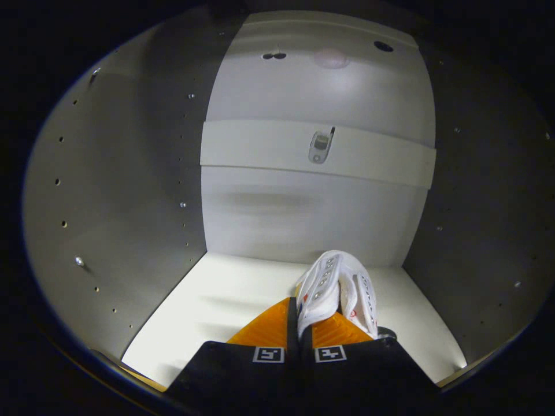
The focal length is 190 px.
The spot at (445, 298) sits 14.5 centimeters from the camera.
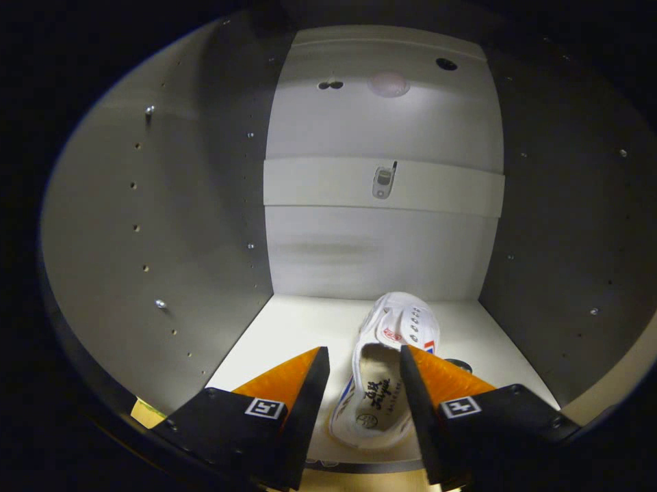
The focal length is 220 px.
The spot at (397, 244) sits 31.1 centimeters from the camera.
